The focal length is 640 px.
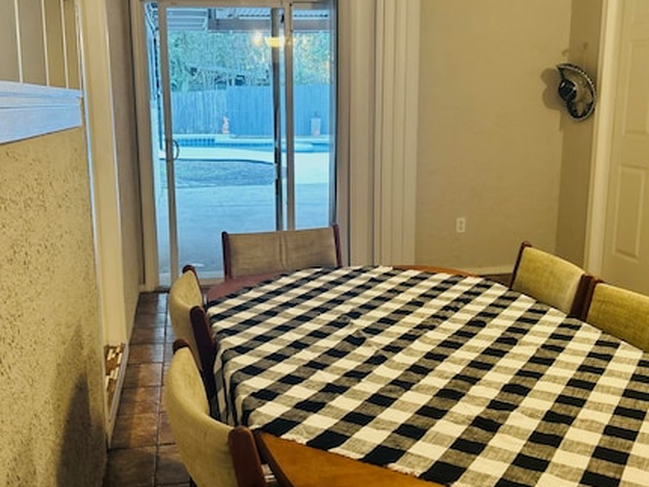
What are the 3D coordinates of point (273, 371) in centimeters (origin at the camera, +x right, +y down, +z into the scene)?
(-11, 29, 143)

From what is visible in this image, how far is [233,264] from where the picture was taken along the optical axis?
2.47m

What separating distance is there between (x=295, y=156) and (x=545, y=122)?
1.86 m

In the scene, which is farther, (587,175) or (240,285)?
(587,175)

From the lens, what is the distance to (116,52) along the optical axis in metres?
3.62

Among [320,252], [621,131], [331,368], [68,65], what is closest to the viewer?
[331,368]

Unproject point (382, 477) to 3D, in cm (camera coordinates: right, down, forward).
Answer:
(9, 38, 106)

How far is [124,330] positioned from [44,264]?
1.98 metres

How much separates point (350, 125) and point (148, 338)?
1.99 m

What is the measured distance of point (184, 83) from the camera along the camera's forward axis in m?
4.39

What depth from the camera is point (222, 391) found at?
147 cm

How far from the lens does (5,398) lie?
106cm

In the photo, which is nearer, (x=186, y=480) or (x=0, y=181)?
(x=0, y=181)

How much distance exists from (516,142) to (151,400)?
10.7ft

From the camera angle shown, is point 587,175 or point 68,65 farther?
point 587,175

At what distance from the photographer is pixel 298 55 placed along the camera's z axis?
447 centimetres

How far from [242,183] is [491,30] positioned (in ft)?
6.83

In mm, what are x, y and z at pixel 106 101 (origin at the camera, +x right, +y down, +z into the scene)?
(-1063, -691, 3054)

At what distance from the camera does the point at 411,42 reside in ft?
14.5

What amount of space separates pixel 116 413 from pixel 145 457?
39 centimetres

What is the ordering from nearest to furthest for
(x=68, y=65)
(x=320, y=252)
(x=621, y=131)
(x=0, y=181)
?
(x=0, y=181), (x=68, y=65), (x=320, y=252), (x=621, y=131)

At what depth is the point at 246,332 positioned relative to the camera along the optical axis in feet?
5.49

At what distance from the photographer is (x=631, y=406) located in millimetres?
1297
